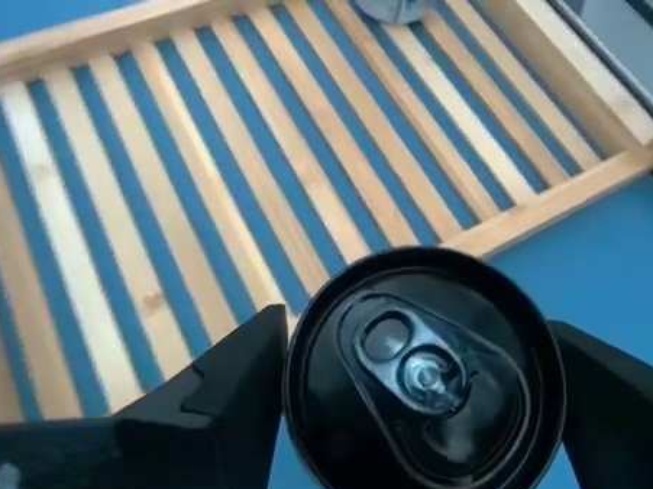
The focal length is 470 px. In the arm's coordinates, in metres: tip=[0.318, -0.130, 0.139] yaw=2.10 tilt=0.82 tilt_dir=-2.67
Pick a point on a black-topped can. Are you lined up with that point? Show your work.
Black-topped can: at (422, 379)
Spot straight below the gripper: (432, 341)
Gap right in the picture ≈ -0.005 m
Gap up in the picture ≈ -0.012 m
Picture right, in the arm's axes = (cos(yaw), sin(yaw)) = (cos(2.10), sin(2.10)) = (-0.505, 0.863)
Picture up, in the arm's axes = (-sin(yaw), cos(yaw)) = (-0.863, -0.505)
Move = gap right × picture right + gap up × picture up = -0.005 × (-0.505, 0.863) + (-0.012) × (-0.863, -0.505) = (0.013, 0.002) m
Target = tip + move = (0.318, -0.130) + (0.013, 0.002) = (0.331, -0.128) m
Length of the move = √(0.013² + 0.002²) = 0.013 m
Lined up (within 0.02 m)? 0.013 < 0.02, so yes
